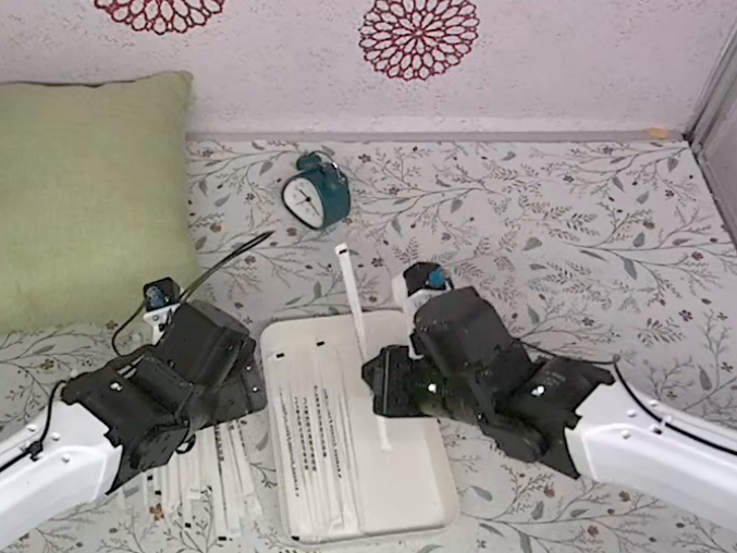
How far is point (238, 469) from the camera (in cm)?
90.4
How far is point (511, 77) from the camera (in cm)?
122.0
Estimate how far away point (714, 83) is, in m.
1.203
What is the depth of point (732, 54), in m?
1.160
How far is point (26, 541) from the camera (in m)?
0.861
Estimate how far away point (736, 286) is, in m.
1.079
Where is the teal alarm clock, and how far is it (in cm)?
(318, 194), 108.2 cm
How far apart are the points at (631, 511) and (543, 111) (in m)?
0.617
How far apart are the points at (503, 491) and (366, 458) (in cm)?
15.4
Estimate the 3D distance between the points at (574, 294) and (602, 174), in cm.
22.9
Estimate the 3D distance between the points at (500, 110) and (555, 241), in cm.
24.7
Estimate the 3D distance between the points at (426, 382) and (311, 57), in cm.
59.5
